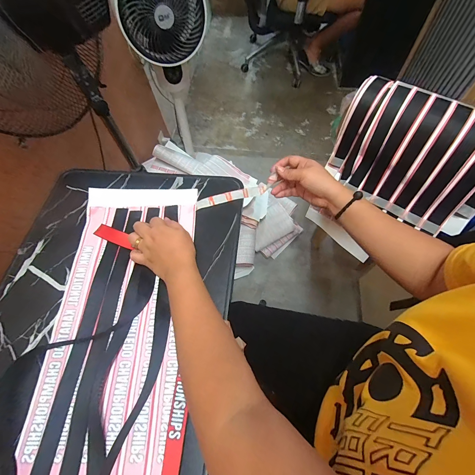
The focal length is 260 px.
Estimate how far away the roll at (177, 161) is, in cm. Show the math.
Edge pixels: (153, 149), (200, 172)
Actual size ≈ 22.2 cm
Apparent size = √((200 - 153)² + (172 - 149)²) = 52 px
Depth = focal length · actual size / apparent size = 260 · 22.2 / 52 = 111.0 cm
